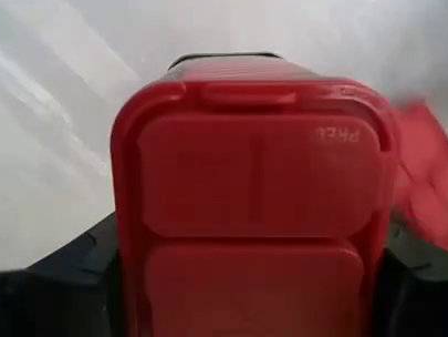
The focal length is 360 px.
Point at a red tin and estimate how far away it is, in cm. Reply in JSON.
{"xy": [252, 198], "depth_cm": 6.1}
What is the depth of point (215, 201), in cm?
6.2
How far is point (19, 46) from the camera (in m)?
0.265
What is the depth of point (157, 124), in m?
0.059
